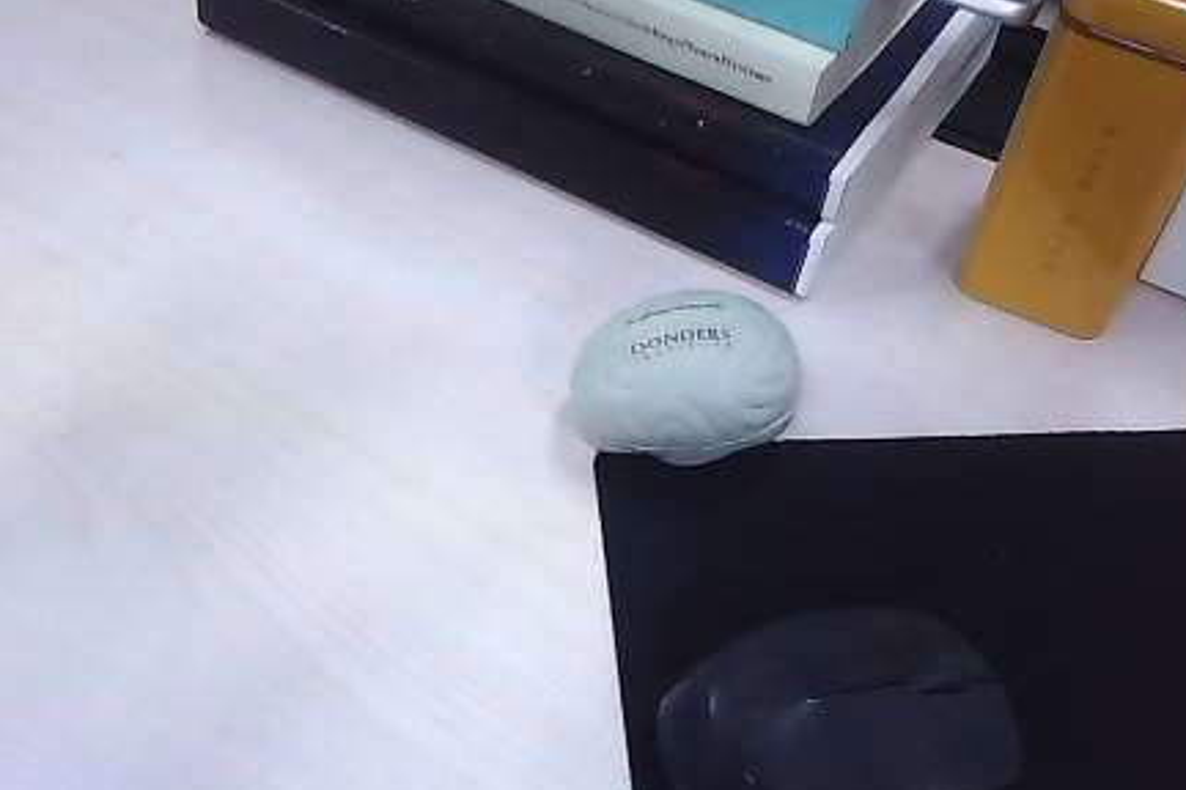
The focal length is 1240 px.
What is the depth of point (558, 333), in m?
0.450
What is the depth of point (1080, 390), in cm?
45.5
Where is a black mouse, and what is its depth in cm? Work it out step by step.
Pixel: (833, 728)
Opposite edges: (669, 775), (994, 675)
Apparent size = √((994 - 669)² + (775 - 675)²) = 340 px
Real size ≈ 9.6 cm
Distance from the camera = focal length · real size / apparent size = 1240 · 9.6 / 340 = 35.0 cm
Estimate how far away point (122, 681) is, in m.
0.347
